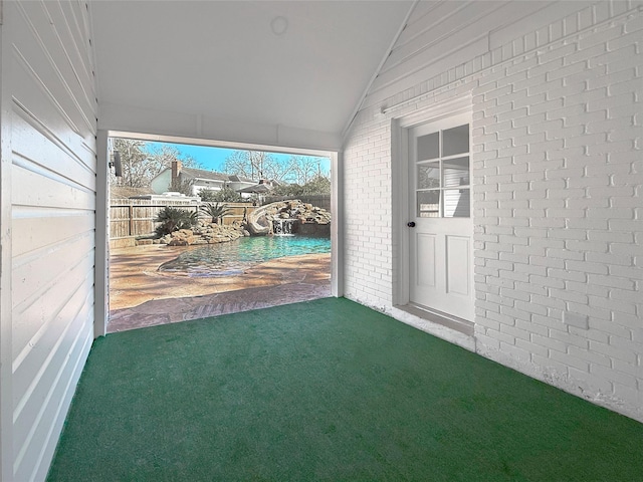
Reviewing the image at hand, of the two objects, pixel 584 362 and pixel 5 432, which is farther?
pixel 584 362

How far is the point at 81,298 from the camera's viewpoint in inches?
95.7

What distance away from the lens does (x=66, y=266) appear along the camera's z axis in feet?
6.24

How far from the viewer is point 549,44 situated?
2215 millimetres

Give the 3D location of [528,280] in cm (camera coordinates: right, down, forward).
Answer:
(156, 30, 239)

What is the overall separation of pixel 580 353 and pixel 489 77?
2.17m

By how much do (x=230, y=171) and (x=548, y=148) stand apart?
5.73 metres

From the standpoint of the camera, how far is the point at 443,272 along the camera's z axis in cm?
336

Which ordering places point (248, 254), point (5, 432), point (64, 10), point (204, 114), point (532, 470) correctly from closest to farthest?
point (5, 432) → point (532, 470) → point (64, 10) → point (204, 114) → point (248, 254)

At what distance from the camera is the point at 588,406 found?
6.49ft

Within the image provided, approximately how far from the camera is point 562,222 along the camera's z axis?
2.18 metres

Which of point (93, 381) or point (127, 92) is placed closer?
point (93, 381)

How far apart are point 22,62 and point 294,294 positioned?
395 cm

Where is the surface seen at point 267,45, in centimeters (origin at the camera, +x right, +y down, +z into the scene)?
(-53, -192, 313)

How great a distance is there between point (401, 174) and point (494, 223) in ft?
4.57

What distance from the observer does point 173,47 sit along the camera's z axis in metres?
2.88

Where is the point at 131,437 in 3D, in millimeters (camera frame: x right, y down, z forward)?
(-1029, 1062, 1718)

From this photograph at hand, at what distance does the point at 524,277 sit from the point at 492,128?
1.22 m

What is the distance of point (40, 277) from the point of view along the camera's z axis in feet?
4.57

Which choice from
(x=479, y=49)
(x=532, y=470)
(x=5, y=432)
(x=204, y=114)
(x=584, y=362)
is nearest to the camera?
(x=5, y=432)

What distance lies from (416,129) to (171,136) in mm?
2715

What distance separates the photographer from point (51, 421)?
5.10 feet

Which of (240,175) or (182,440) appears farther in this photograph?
(240,175)
